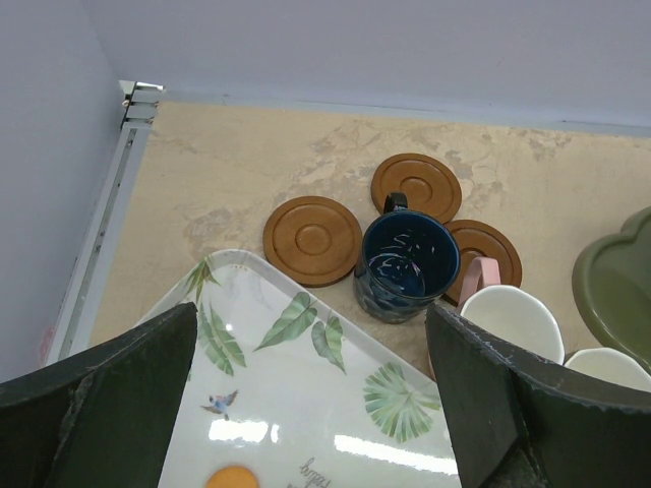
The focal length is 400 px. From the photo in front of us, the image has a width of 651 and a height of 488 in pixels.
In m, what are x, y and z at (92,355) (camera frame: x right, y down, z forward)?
(-0.058, 0.026, 0.095)

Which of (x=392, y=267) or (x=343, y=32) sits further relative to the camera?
(x=343, y=32)

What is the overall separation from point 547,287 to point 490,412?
0.409 m

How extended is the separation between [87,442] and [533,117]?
25.09 inches

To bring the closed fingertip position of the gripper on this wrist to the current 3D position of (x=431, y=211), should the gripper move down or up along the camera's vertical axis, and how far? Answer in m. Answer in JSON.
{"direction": "up", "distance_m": 0.066}

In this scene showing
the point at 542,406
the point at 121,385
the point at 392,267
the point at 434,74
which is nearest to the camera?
the point at 542,406

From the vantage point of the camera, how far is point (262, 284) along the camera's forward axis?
41.2 cm

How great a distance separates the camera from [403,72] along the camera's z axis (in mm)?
525

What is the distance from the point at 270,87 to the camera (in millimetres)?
547

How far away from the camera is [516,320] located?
324 mm

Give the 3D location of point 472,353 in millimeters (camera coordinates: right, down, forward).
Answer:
(36, 27, 102)

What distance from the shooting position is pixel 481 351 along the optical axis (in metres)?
0.097

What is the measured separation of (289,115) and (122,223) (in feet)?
0.812

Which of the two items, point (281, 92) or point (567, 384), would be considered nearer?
point (567, 384)

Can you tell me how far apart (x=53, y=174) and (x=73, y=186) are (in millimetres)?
35

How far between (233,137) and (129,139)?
0.139 metres

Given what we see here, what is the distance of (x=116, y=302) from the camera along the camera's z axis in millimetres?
395

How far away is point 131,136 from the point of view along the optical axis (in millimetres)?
515

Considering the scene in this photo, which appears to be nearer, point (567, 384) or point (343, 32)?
point (567, 384)

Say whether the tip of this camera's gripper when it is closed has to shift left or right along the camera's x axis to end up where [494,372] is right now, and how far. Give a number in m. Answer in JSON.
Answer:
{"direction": "right", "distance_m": 0.045}

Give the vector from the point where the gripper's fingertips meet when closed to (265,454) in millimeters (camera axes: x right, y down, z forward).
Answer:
(-49, 154, 191)

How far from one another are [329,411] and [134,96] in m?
0.484

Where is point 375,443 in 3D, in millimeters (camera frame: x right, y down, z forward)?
(39, 175, 350)

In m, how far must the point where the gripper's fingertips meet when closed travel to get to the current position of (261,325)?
0.256

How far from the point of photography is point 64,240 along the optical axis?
1.398 feet

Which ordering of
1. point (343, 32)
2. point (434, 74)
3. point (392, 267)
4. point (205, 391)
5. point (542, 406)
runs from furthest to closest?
point (434, 74)
point (343, 32)
point (392, 267)
point (205, 391)
point (542, 406)

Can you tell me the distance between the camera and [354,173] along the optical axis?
1.616ft
